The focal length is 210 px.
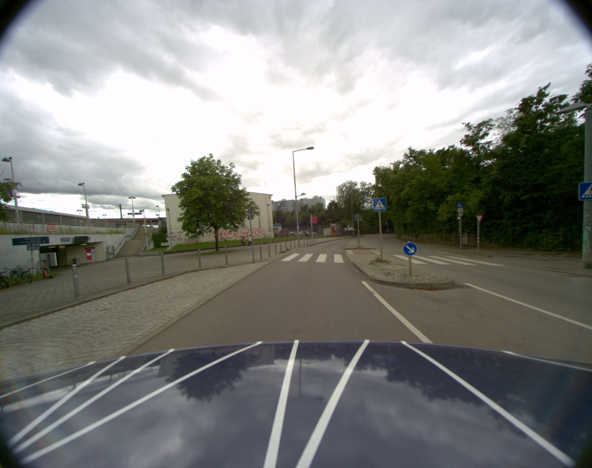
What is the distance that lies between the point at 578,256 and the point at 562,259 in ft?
4.82

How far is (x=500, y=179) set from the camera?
13201mm

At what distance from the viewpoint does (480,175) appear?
17276 mm

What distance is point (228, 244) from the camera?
3175 cm

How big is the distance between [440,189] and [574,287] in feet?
49.1

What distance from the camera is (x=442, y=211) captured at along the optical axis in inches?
703

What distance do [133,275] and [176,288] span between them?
6.74 meters

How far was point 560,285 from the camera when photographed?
20.6ft

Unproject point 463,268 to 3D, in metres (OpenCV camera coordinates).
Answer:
(7.67, 1.48, 9.58)

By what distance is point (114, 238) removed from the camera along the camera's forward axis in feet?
99.4

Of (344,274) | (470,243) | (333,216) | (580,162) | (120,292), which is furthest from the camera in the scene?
(333,216)

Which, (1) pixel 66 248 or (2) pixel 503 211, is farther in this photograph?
(1) pixel 66 248

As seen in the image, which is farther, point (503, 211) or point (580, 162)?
point (503, 211)

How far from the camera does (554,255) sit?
450 inches

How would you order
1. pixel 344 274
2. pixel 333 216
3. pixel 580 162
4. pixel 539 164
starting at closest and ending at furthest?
pixel 344 274
pixel 580 162
pixel 539 164
pixel 333 216

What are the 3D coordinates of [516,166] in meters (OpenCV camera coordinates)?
(13.71, -4.35, 13.01)

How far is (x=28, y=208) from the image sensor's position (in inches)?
1258

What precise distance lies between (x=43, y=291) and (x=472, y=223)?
1044 inches

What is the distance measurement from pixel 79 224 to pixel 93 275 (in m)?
18.3

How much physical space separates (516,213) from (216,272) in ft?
62.3

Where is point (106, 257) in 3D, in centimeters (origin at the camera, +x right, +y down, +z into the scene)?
(-2542, 278, 2764)

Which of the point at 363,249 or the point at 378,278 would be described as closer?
the point at 378,278

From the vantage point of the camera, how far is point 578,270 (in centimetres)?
777
